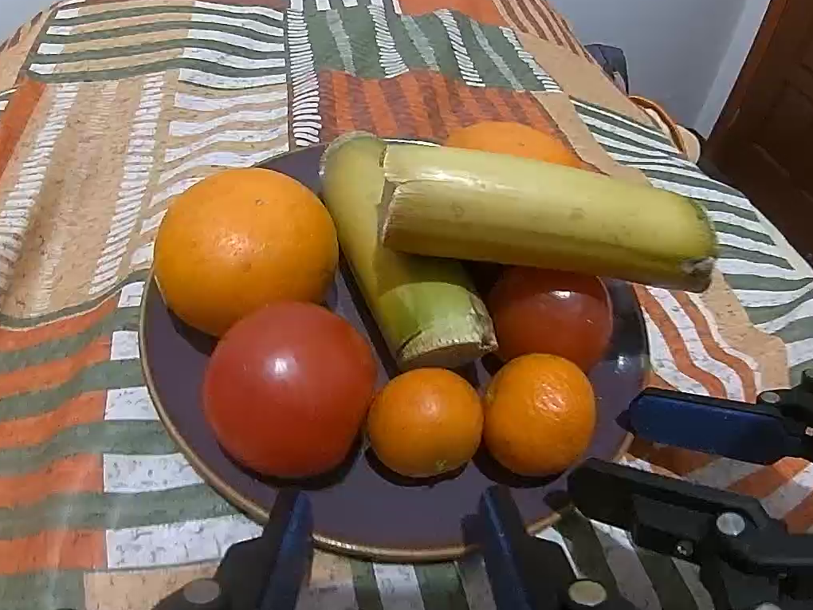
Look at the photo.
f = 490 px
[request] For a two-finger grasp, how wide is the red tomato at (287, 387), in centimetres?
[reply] Something like 4.4 centimetres.
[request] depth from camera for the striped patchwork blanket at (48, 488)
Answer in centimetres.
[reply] Maybe 13.1 centimetres.
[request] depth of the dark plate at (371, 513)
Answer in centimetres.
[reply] Maybe 13.8 centimetres.
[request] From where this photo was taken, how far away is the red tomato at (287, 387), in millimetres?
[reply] Around 119 millimetres.
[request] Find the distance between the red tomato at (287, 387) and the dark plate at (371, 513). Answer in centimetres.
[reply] Estimated: 4.6 centimetres.
